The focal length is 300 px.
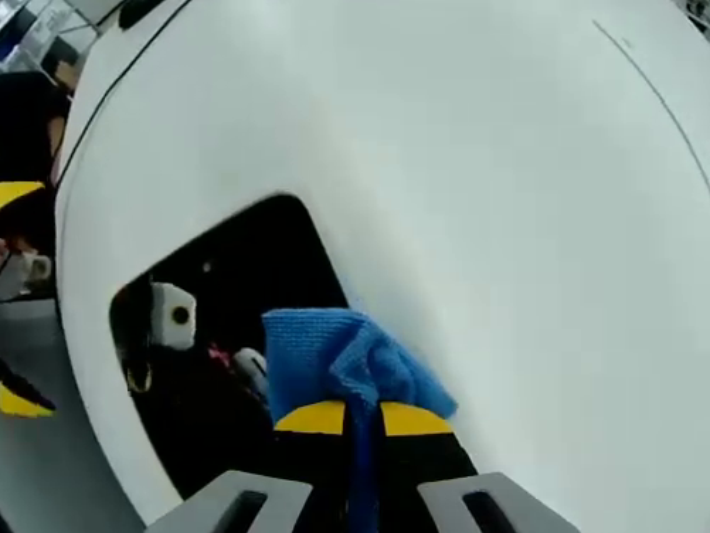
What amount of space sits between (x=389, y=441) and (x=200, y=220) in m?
0.151

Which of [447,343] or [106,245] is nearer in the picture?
[447,343]

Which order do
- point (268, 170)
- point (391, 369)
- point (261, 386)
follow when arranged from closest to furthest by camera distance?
point (391, 369)
point (261, 386)
point (268, 170)

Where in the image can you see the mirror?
[233,304]

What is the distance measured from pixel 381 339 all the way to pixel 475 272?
5.6 centimetres

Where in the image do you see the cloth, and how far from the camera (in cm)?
(339, 359), 11.5 cm

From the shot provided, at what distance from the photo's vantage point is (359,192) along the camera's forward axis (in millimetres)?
148

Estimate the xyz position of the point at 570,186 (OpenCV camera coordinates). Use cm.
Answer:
(12.3, -4.6, 13.4)

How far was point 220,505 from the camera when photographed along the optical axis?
0.043 meters

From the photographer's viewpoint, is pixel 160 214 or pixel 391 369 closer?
pixel 391 369

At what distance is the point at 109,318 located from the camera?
156mm

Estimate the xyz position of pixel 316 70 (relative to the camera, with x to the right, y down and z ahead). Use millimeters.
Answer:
(-24, -128, 164)

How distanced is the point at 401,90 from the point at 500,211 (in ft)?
0.298

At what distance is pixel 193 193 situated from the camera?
16.2cm

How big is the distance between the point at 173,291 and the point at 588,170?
25.7cm

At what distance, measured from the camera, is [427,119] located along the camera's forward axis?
14.9 cm

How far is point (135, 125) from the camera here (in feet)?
0.601

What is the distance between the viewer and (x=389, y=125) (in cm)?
15.1

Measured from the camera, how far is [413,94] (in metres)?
0.153
